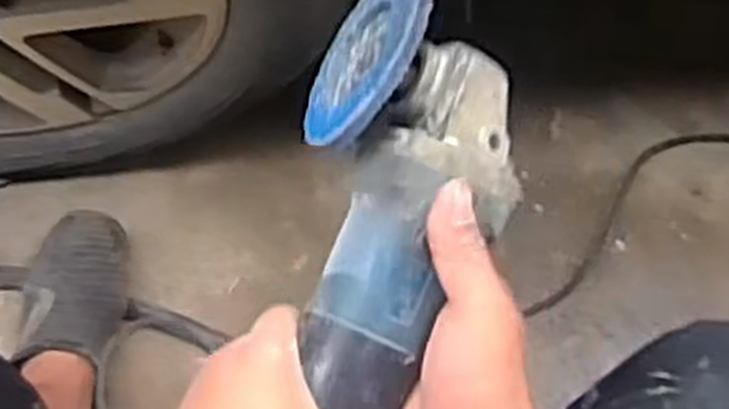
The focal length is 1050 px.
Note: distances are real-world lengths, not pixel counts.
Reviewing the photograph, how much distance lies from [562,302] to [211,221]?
0.395 meters

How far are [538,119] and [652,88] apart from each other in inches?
7.14

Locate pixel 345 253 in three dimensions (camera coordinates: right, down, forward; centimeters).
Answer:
(-1.0, 2.5, 54.5)

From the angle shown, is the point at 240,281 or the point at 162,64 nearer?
the point at 162,64

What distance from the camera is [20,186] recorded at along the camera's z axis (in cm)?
115.8

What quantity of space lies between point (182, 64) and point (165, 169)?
10.23 inches

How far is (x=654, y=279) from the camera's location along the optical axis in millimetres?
1186

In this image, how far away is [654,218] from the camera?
3.964ft

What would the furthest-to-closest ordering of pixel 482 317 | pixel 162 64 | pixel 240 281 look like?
pixel 240 281
pixel 162 64
pixel 482 317

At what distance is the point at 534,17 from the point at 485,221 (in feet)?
2.660

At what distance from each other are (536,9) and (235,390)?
908 mm

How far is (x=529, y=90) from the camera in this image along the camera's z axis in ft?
4.210

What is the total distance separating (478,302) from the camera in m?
0.505

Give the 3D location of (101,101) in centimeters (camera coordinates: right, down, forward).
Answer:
(-25.6, -10.1, 100.1)

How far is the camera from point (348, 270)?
0.533 metres

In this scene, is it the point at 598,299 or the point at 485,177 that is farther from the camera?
the point at 598,299

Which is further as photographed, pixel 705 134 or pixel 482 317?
pixel 705 134

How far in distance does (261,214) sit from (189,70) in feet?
0.871

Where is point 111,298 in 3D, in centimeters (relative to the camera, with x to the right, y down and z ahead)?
(-26.2, 9.8, 106.8)

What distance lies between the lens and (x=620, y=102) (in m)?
1.294

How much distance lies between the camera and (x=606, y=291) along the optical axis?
1.191 meters

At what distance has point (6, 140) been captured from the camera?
106.2 cm

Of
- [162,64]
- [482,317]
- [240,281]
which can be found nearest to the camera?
[482,317]
